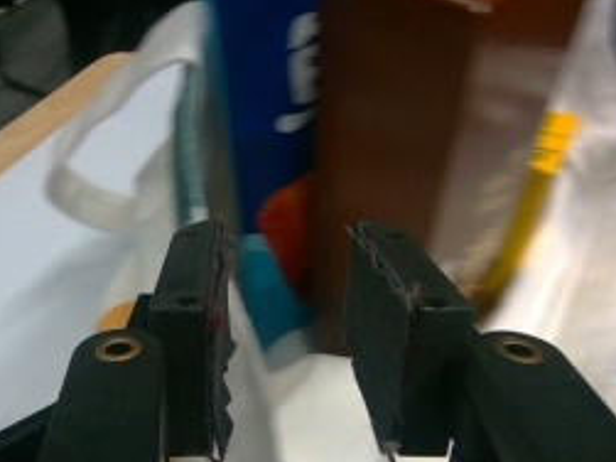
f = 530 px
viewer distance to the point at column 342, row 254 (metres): 0.208
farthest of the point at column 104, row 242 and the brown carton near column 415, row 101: point at column 104, row 242
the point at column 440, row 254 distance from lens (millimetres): 179
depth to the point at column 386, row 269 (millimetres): 89
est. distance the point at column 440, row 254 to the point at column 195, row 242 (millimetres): 106
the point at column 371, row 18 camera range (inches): 5.6
